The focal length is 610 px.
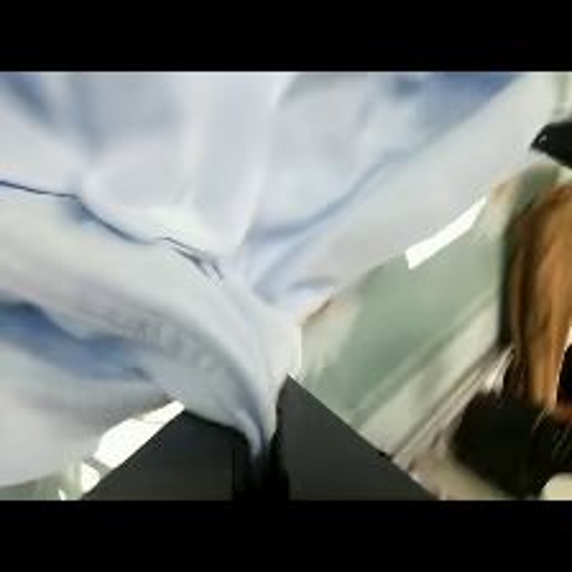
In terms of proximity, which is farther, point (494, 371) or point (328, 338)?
point (494, 371)

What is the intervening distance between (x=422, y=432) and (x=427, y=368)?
63 millimetres

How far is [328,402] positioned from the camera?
46.3 cm

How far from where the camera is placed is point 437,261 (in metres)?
0.556

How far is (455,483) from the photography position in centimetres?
56.9

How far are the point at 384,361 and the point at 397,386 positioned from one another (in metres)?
0.040

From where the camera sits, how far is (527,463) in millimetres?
559

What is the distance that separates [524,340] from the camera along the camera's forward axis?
0.712 metres

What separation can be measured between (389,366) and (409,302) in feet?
0.191

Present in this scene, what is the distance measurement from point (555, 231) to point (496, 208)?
0.253 ft

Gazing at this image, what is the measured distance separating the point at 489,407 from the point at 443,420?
0.172ft

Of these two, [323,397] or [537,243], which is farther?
[537,243]

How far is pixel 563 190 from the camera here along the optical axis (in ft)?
2.184

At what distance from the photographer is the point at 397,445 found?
1.840 feet

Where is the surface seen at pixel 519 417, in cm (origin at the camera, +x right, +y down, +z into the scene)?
(24.5, 11.8, 59.4)

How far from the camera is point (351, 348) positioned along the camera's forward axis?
0.473 metres

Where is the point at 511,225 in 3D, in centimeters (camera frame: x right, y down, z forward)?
(26.8, -7.6, 66.9)

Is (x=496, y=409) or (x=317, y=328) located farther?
(x=496, y=409)

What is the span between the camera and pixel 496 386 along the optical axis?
2.323 feet

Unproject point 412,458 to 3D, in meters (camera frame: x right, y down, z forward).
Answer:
(0.137, 0.153, 0.575)

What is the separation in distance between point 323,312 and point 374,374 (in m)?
0.101
